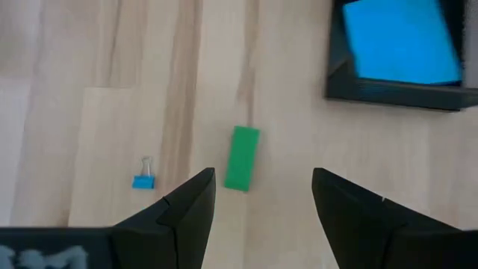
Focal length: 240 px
(1) Suppose the robot wants the blue binder clip at column 143, row 179 dead centre in its view. Should it rotate the camera right or left?
Solution: left
(2) Suppose a camera move to centre the blue binder clip at column 143, row 179 is too small. Which side of centre will the blue binder clip at column 143, row 179 still be on, right or left?
Solution: left
